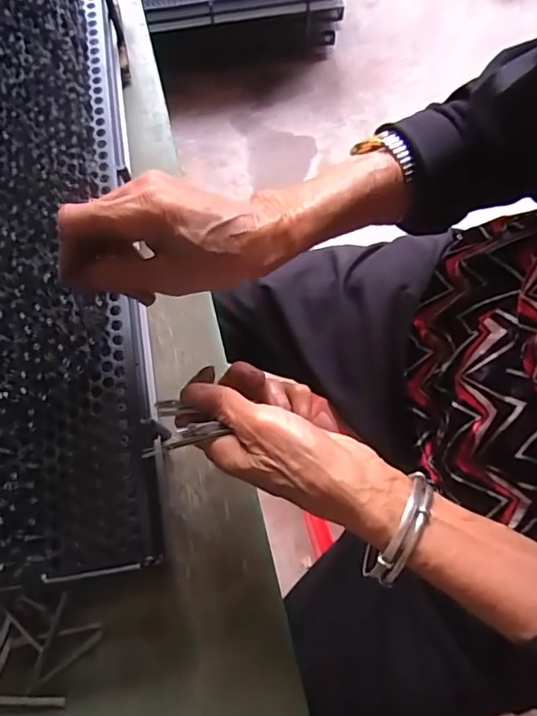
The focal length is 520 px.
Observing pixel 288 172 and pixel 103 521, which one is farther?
pixel 288 172

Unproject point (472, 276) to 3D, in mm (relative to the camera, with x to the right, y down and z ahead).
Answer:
(156, -64, 411)

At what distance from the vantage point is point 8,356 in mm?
358

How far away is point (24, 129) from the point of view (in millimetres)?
415

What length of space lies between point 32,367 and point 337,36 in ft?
4.261

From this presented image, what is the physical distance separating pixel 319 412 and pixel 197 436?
0.253 meters

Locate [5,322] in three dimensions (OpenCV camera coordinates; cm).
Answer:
(-19.1, -2.6, 36.6)

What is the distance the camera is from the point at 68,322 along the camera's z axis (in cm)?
36.9

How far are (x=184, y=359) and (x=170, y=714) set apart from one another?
257 mm

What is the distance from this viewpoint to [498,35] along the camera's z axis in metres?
1.358

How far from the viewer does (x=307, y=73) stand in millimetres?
1348

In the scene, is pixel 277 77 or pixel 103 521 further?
pixel 277 77

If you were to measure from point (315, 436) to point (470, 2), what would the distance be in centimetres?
153.1

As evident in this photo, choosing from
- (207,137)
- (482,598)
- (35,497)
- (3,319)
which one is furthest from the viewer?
(207,137)

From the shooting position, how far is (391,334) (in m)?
0.492

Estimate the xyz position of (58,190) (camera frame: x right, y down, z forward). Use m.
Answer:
(-0.165, -0.132, 0.395)

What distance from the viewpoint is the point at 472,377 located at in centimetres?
37.2

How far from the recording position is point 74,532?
341 mm

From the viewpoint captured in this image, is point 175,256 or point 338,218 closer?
point 175,256

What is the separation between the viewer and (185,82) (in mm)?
1274

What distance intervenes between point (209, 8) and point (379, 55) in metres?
0.463

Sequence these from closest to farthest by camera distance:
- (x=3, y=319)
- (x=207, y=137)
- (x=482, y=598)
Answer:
1. (x=482, y=598)
2. (x=3, y=319)
3. (x=207, y=137)

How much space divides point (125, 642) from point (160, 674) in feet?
0.109
